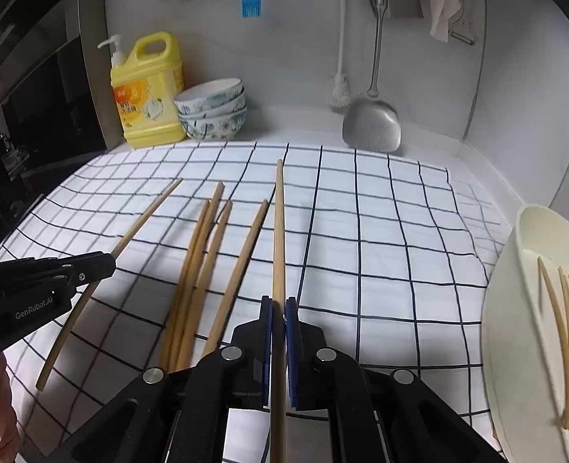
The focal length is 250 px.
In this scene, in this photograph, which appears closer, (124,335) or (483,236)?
(124,335)

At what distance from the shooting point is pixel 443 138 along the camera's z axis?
40.0 cm

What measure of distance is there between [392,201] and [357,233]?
0.078 m

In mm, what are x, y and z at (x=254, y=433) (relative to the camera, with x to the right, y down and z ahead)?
(-17, 117, 109)

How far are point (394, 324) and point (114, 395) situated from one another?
0.696ft

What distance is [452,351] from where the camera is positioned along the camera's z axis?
0.140 metres

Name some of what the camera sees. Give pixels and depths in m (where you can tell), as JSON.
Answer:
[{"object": "held chopstick", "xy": [278, 256], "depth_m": 0.146}, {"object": "white holder", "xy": [518, 297]}]

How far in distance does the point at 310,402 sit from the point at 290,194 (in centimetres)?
23.5

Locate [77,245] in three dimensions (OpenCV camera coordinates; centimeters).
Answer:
(-24.9, 1.2, 22.1)

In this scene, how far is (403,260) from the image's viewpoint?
0.207m

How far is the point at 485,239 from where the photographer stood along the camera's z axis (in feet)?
0.752

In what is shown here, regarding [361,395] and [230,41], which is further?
[230,41]

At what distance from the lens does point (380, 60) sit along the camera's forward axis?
0.335 metres

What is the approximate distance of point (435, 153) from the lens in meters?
0.410

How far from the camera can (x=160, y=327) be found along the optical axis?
0.522 feet

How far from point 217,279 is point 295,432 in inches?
5.12

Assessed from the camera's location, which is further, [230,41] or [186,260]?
[230,41]

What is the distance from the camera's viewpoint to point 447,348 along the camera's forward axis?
0.143 meters
